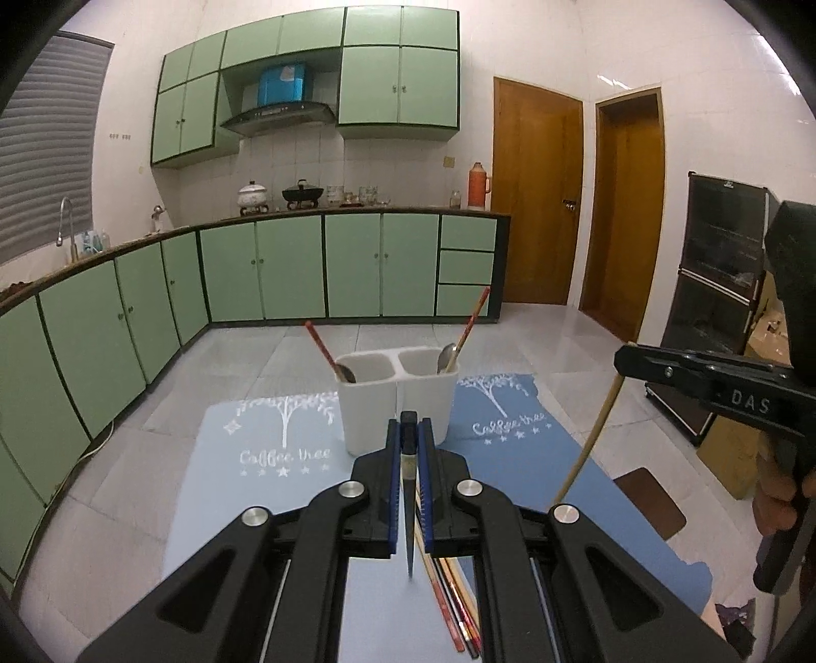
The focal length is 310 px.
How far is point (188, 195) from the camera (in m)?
2.015
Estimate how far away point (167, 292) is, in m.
1.442
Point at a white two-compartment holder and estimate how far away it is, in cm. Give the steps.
Location: (395, 381)
Edges: (339, 405), (453, 393)
Apparent size = sqrt((453 - 339)^2 + (405 - 393)^2) = 115 px
True size ≈ 14.0 cm
Distance from the camera = focal length * true size / apparent size = 310 * 14.0 / 115 = 37.7 cm
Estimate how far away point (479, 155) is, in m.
2.127
